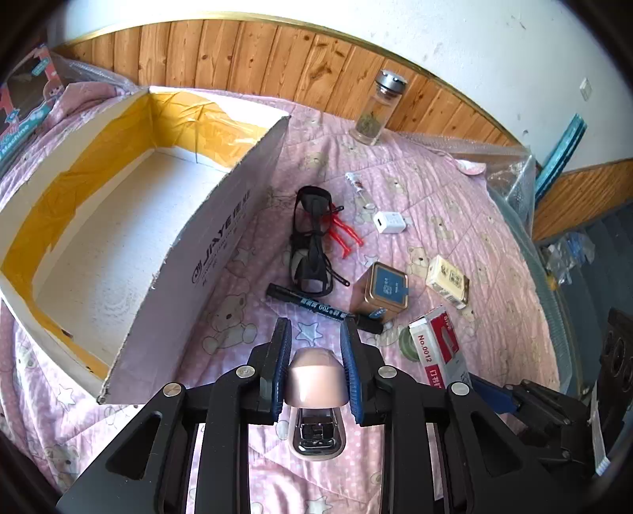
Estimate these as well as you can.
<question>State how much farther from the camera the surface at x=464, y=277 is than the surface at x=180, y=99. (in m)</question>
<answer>0.106 m</answer>
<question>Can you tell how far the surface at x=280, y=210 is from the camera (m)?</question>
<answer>0.319 m</answer>
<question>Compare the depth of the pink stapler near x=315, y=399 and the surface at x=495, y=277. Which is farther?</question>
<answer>the surface at x=495, y=277</answer>
